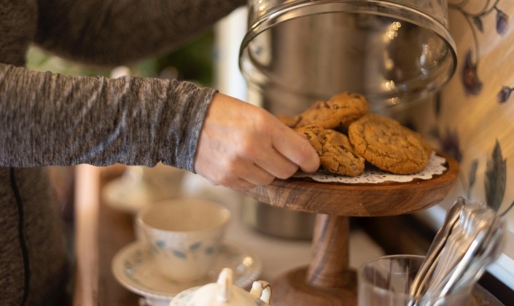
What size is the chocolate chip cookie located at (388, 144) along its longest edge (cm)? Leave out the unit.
9.3
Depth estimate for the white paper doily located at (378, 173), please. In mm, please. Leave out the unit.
848
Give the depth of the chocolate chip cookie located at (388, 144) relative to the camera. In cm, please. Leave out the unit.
85.7
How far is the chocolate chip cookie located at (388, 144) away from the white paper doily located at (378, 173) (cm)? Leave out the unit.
3.5
